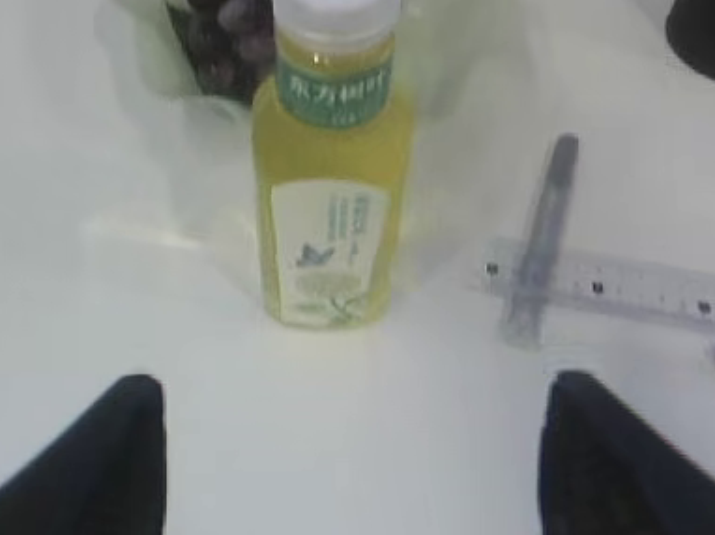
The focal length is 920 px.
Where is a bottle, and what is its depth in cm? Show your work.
Location: (332, 130)
Edges: (253, 129), (412, 129)
Apparent span = 412 - 253 = 159 px
Physical span ≈ 6.0 cm
Distance from the camera = focal length × physical span / apparent span = 920 × 6.0 / 159 = 34.7 cm
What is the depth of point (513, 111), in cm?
51.9
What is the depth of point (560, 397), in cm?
11.0
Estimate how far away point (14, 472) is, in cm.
39.7
